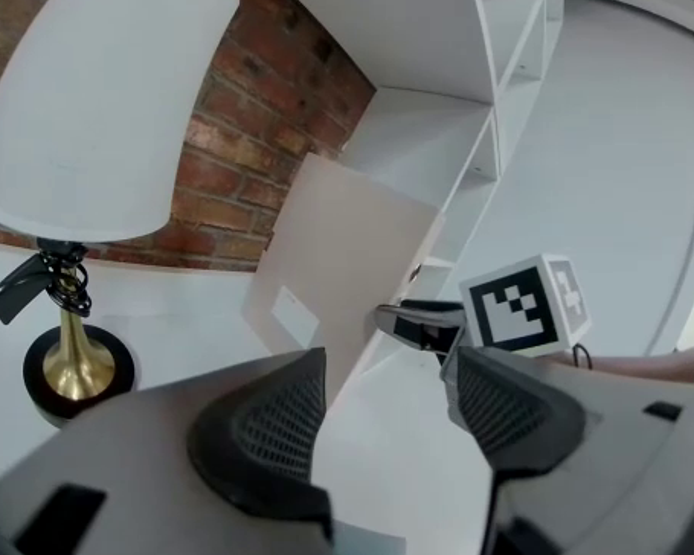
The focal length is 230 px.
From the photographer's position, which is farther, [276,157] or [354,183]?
[276,157]

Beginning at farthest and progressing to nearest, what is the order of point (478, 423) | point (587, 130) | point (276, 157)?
point (587, 130) > point (276, 157) > point (478, 423)

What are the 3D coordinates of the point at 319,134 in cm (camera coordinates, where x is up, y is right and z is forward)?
(28.8, -6.6, 42.0)

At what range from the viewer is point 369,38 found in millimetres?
219

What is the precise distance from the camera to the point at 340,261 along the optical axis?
0.300 metres

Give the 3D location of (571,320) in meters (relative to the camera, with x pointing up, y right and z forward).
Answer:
(-0.036, 0.142, 0.109)

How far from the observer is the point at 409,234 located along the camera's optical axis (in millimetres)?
244

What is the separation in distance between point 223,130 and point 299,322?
0.321 m

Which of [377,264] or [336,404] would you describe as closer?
[377,264]

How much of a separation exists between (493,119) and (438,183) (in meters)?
0.142

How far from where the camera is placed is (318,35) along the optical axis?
277 mm

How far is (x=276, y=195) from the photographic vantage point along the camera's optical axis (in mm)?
447

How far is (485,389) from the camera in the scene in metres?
0.072

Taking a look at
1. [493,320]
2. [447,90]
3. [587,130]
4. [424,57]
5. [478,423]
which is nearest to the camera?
[478,423]

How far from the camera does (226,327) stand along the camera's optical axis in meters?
0.394

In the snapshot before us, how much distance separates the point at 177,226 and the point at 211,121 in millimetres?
178

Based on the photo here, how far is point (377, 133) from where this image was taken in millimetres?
342

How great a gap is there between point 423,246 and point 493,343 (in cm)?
13.5

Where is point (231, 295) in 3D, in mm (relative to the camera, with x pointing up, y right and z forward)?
(-35, -207, 409)

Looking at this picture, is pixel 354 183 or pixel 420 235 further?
pixel 354 183

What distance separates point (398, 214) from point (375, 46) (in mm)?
262

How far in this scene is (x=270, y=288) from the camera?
0.383 m

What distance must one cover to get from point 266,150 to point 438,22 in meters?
0.337
